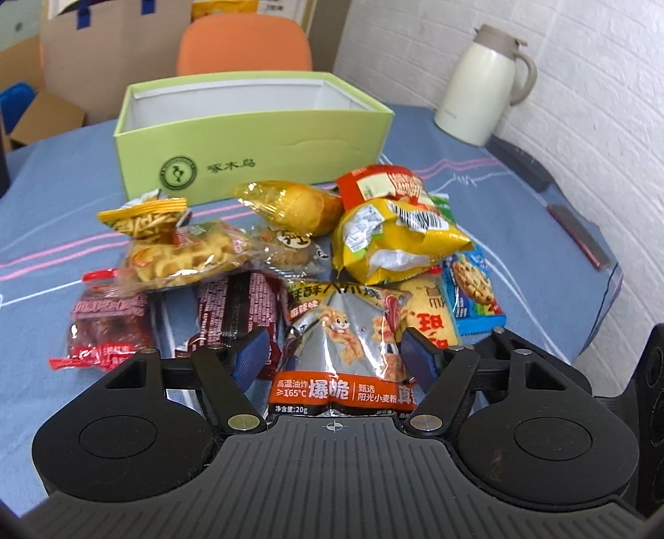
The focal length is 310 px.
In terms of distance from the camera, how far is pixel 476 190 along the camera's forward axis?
43.4cm

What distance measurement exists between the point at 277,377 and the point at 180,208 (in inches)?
5.31

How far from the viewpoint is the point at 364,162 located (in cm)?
35.3

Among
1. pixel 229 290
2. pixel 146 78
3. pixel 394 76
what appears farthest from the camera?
pixel 394 76

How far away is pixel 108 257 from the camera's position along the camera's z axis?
212 millimetres

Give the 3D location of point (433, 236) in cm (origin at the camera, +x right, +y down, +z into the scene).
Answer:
(6.2, -1.5, 19.3)

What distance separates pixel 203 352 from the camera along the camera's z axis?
95mm

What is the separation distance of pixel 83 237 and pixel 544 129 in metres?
0.784

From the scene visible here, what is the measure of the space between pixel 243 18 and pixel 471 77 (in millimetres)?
562

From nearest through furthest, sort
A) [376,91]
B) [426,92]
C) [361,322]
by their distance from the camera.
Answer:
[361,322] < [426,92] < [376,91]

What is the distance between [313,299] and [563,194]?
24.23 inches

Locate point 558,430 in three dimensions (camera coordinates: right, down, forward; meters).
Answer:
(0.048, 0.037, 0.046)

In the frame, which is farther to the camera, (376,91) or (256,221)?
(376,91)

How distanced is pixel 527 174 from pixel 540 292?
339 mm

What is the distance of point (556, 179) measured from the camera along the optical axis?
20.58 inches

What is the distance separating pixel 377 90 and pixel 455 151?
550 millimetres

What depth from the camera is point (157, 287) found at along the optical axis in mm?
156

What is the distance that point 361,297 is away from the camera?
0.611 feet

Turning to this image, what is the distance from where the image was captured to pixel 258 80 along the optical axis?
1.173 ft

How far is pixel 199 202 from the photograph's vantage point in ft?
0.910

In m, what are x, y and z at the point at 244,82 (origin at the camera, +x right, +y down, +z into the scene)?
(-0.124, -0.235, 0.349)

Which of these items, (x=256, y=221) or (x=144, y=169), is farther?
(x=256, y=221)

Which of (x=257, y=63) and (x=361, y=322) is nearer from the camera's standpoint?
(x=361, y=322)
